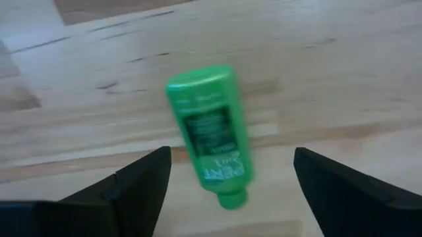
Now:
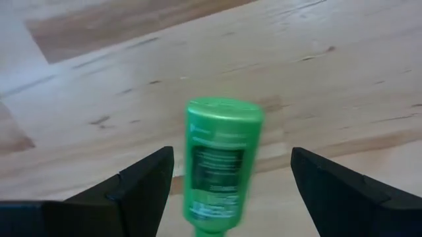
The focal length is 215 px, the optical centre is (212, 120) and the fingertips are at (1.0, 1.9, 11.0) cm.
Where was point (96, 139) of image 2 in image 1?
[104, 103]
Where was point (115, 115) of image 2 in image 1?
[123, 82]
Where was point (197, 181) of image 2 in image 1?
[199, 149]
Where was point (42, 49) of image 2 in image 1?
[59, 9]
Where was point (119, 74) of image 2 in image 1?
[129, 43]
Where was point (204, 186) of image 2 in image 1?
[207, 152]
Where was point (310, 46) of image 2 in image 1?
[311, 35]
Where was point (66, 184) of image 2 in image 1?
[68, 145]
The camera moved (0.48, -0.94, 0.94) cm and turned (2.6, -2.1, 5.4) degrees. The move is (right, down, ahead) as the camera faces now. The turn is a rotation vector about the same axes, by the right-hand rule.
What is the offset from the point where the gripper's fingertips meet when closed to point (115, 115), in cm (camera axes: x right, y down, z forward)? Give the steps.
In image 1: (123, 82)
Lens distortion: small
With the camera's turn undone = (123, 82) rotated by (-2.6, 2.1, -5.4) degrees = (130, 100)
Disparity in x = 130 - 115 = 15 px
Pixels from centre = 130 - 212 = -82 px
Depth = (focal length × move right - pixels from centre × move ahead) / disparity = (215 × 0.48 - (-82) × 0.94) / 15 = (103.2 - (-77.08)) / 15 = 180.28 / 15 = 12.0 cm
Right of the camera = (x - centre x) × depth / focal length = (115 - 212) × 12.0 / 215 = -5.4 cm
Down from the camera = (y - centre y) × depth / focal length = (115 - 120) × 12.0 / 215 = -0.3 cm
Offset = (right, down, depth) - fingertips = (-5.4, -0.3, 12.0) - (1.0, 1.9, 11.0) = (-6.4, -2.2, 1.0) cm
If I closed now, would that point be between the fingertips? no
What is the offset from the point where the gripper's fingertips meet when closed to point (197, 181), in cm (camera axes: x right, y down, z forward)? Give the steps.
In image 1: (199, 149)
Lens distortion: small
With the camera's turn undone = (199, 149) rotated by (-2.6, 2.1, -5.4) degrees = (210, 160)
Disparity in y = 160 - 181 = -21 px
Pixels from centre = 160 - 120 = 40 px
Depth = (focal length × move down - pixels from centre × move ahead) / disparity = (215 × (-0.94) - 40 × 0.94) / (-21) = (-202.1 - 37.6) / (-21) = -239.7 / (-21) = 11.4 cm
Right of the camera = (x - centre x) × depth / focal length = (197 - 212) × 11.4 / 215 = -0.8 cm
Down from the camera = (y - centre y) × depth / focal length = (181 - 120) × 11.4 / 215 = 3.2 cm
Offset = (right, down, depth) - fingertips = (-0.8, 3.2, 11.4) - (1.0, 1.9, 11.0) = (-1.8, 1.3, 0.4) cm
If I closed now, would that point be between the fingertips? maybe
